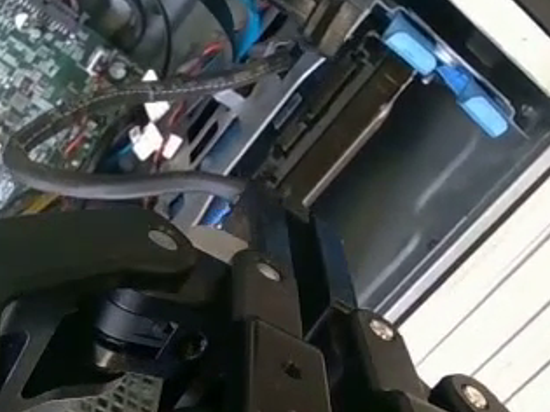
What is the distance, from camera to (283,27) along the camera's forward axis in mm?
239

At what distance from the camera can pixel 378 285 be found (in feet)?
0.807

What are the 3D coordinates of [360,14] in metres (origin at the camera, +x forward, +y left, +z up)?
(0.200, -0.024, 0.054)

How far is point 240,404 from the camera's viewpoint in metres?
0.083

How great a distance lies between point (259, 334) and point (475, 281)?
1.182ft

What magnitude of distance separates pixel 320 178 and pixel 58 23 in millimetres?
162

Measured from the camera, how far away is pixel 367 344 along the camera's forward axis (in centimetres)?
12.0

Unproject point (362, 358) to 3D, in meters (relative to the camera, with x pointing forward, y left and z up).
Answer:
(0.116, -0.015, -0.026)

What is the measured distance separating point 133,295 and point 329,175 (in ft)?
0.427

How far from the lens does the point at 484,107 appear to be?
20.7cm

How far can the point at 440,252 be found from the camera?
8.97 inches

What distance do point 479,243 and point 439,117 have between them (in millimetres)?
74

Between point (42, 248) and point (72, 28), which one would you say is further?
point (72, 28)

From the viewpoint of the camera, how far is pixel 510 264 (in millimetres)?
429

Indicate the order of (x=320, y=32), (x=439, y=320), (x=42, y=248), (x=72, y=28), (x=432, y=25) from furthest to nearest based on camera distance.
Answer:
(x=439, y=320) → (x=72, y=28) → (x=432, y=25) → (x=320, y=32) → (x=42, y=248)

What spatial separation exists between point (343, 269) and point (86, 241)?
63 millimetres

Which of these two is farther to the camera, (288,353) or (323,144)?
(323,144)

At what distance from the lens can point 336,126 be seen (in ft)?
0.714

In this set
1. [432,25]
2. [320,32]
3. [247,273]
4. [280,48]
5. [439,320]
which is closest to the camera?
[247,273]

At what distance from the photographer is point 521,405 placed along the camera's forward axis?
48.2 cm

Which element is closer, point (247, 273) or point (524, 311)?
point (247, 273)

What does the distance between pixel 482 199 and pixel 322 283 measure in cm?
10.6

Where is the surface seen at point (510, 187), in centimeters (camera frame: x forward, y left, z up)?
(21.5, -7.2, 0.5)
